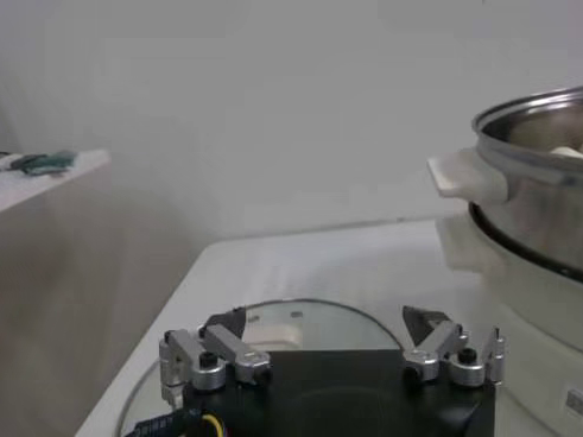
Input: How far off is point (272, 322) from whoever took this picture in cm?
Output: Roughly 47.0 cm.
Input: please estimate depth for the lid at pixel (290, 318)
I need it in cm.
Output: Roughly 47.2 cm.
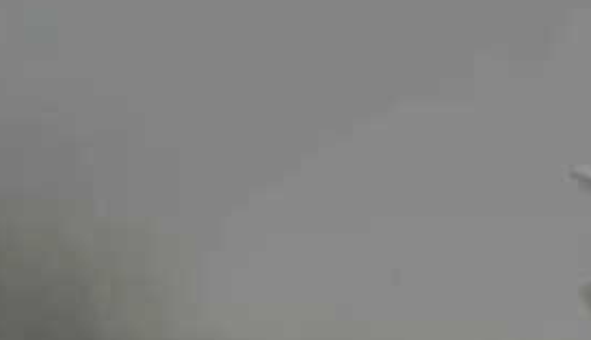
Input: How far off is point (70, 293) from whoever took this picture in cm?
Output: Roughly 71.4 cm.
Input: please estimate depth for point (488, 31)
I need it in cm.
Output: Roughly 63.6 cm.
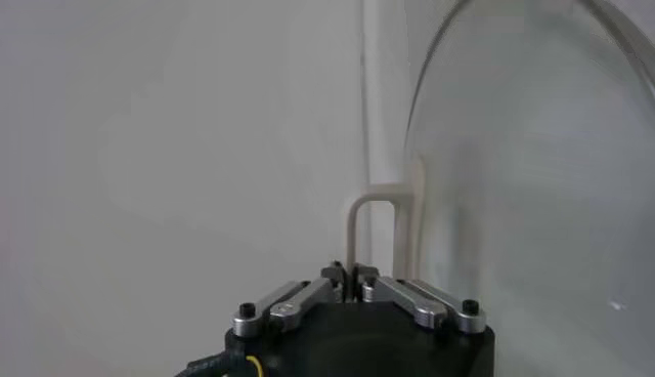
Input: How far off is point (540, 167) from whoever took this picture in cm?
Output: Roughly 15.1 cm.
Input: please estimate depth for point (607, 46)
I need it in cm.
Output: Roughly 11.6 cm.
